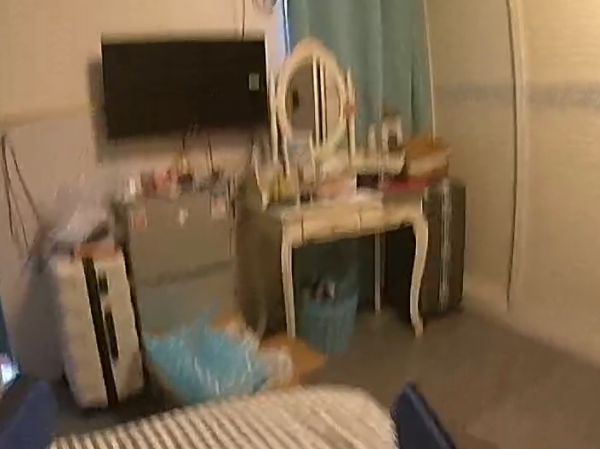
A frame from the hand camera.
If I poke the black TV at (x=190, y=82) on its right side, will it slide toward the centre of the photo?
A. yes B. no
B
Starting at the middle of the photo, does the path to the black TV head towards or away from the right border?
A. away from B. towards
A
